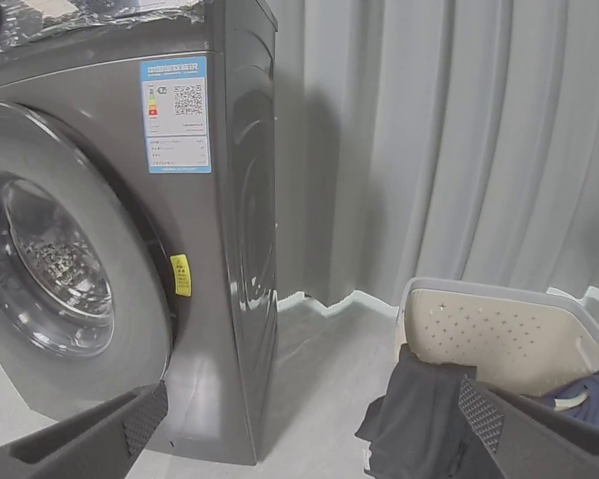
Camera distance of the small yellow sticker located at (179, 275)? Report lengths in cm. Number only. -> 35.5
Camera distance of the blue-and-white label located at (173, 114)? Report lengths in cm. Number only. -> 27.6
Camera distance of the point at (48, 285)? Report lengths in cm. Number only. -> 49.6
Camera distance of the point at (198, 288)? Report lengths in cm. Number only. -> 36.3
